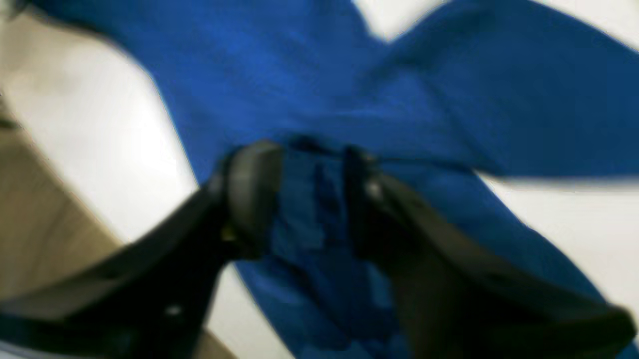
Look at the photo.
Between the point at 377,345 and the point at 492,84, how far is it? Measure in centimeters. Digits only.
16.6
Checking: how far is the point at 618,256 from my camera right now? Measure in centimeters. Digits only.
15.8
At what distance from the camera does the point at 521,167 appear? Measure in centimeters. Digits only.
15.9
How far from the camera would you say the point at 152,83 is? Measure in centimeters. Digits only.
16.8
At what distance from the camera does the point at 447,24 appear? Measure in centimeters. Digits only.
15.7
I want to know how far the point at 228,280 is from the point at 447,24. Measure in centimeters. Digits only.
19.9
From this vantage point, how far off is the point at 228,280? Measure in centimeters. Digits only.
16.7
